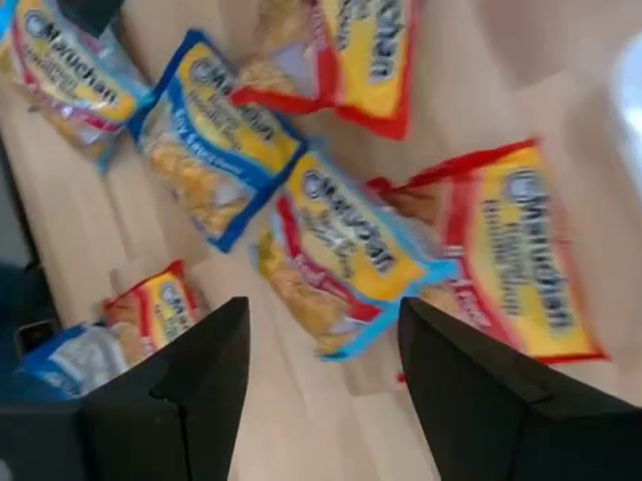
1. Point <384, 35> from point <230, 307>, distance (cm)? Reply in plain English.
That's roughly 20.0 cm.
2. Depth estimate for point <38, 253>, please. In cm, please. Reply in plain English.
Roughly 48.4 cm.
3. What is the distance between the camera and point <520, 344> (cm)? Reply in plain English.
25.5 cm.
